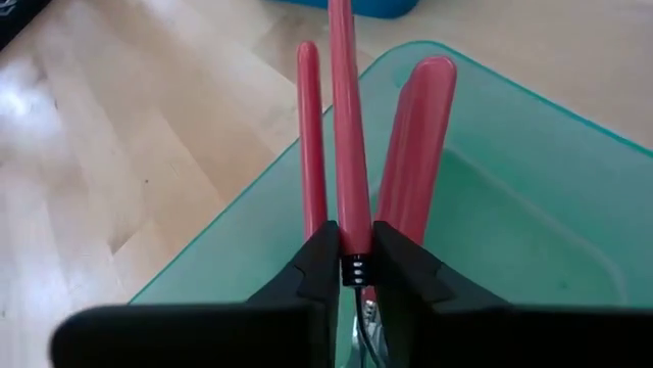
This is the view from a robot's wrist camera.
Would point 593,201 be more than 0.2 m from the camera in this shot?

Nope.

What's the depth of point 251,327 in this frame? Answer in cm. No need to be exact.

Approximately 3 cm.

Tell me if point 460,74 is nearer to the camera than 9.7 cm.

Nope.

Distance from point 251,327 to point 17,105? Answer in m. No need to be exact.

Approximately 0.57 m.

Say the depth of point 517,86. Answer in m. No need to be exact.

Approximately 0.17 m.

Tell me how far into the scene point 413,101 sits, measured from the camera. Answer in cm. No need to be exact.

Approximately 13 cm.

